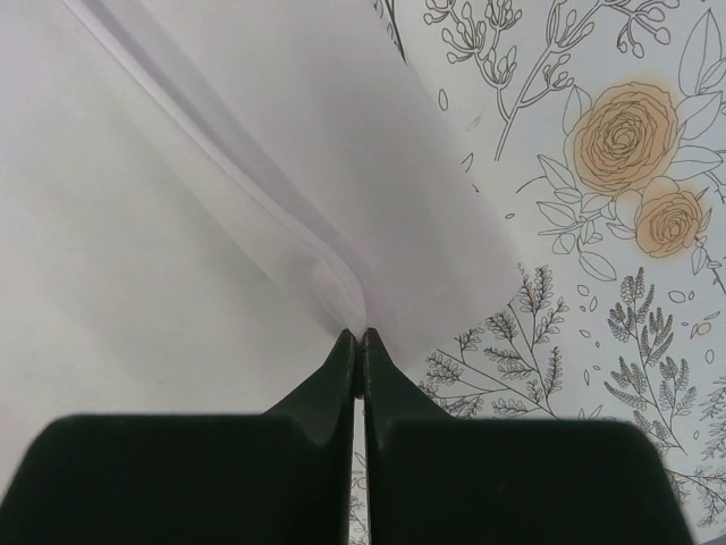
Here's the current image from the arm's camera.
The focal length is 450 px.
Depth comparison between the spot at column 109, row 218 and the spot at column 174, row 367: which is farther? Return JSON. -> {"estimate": "spot at column 174, row 367"}
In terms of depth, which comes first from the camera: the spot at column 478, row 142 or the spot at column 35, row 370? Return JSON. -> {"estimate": "spot at column 478, row 142"}
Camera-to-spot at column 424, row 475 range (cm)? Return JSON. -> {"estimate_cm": 3.1}
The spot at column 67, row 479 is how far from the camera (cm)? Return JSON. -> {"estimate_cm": 3.1}
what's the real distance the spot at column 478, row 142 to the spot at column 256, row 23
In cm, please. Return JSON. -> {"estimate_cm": 8.2}
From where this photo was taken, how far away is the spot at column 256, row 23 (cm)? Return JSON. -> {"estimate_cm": 13.8}
